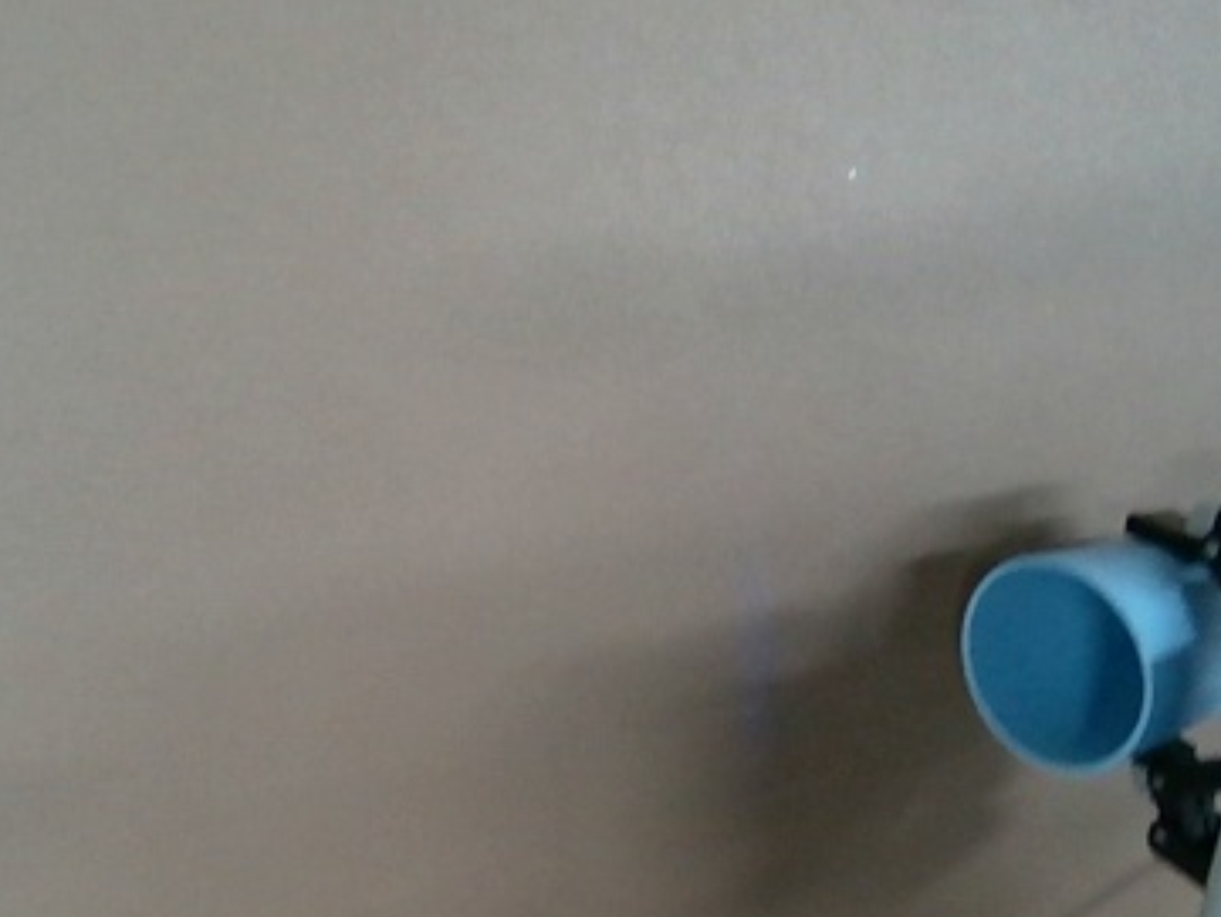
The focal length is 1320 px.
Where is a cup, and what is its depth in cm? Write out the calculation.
Location: (1087, 654)
Edges: (1053, 550), (1146, 749)
Span in pixels = √((1146 − 1053)² + (749 − 550)²) = 220 px
Physical span ≈ 6.5 cm
Depth = focal length × physical span / span in pixels = 1320 × 6.5 / 220 = 39.0 cm
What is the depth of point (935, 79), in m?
0.440
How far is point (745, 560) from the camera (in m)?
0.466
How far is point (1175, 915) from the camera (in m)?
0.558
